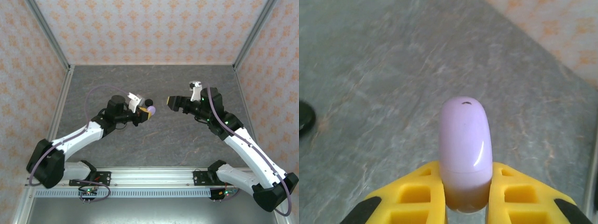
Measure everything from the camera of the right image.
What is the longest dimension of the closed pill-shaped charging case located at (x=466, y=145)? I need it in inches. 1.7in
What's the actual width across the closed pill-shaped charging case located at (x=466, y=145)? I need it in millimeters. 19mm
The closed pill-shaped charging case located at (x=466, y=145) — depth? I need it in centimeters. 7.0cm
